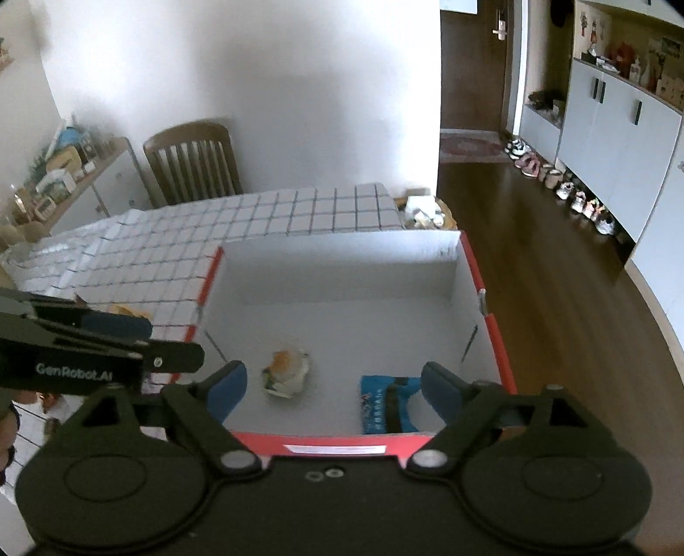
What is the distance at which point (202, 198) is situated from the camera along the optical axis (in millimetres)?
1283

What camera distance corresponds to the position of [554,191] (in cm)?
190.8

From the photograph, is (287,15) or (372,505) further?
(287,15)

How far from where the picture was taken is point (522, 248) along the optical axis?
153.4cm

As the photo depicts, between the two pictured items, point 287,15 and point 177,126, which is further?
point 177,126

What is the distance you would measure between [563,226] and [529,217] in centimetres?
23.7

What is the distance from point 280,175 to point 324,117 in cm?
30.7

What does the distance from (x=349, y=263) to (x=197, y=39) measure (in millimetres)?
1090

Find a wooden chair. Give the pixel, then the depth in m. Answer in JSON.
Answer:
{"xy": [194, 163], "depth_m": 1.182}

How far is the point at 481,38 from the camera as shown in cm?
196.1

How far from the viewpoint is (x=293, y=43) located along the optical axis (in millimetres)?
892

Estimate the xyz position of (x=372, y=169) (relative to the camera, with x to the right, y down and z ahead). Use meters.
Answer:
(0.126, -0.439, 1.263)

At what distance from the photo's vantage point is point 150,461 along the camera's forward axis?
48mm

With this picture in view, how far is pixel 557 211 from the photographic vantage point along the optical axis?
175.1cm

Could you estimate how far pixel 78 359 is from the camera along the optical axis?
3.86 inches

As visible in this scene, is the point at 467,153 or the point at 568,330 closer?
the point at 568,330

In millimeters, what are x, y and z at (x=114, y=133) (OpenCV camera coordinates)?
(-983, -641, 1054)

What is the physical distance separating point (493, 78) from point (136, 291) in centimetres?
297.7
